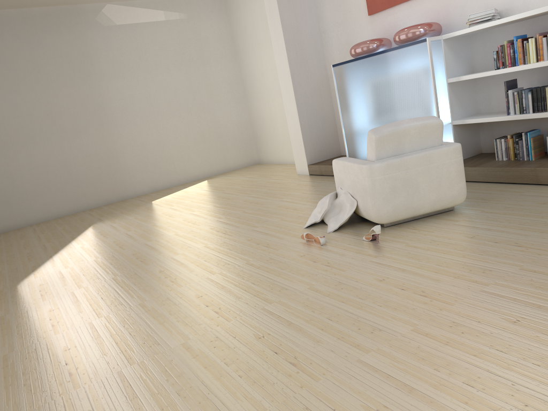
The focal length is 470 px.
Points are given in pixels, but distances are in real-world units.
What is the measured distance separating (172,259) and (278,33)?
431 cm

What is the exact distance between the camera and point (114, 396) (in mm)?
2295

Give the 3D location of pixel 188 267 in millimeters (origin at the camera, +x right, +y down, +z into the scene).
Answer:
(-742, 534, 4098)

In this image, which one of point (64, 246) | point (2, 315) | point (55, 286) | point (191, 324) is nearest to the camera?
point (191, 324)

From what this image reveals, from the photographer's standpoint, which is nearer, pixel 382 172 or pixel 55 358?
pixel 55 358

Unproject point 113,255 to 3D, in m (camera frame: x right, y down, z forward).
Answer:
(-1.70, 0.53, 5.03)

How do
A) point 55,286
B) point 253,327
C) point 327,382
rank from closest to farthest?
1. point 327,382
2. point 253,327
3. point 55,286

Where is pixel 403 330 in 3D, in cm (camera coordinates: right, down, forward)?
(64, 62, 236)

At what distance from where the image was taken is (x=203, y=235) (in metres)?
5.09

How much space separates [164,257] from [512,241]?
3001 millimetres

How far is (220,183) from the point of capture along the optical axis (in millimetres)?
8655

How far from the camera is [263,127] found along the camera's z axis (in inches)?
388

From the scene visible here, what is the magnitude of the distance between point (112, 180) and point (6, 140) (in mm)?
1863

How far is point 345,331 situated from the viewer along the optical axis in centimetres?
247

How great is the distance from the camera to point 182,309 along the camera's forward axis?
10.5 feet

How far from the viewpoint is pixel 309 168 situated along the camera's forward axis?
24.8 feet

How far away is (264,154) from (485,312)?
26.4 ft

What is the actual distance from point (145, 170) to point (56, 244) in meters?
3.32

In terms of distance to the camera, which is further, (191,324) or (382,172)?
(382,172)

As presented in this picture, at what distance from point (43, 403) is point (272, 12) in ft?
20.8

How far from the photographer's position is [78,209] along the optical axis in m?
8.71

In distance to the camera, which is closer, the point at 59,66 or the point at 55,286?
the point at 55,286

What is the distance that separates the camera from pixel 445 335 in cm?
224
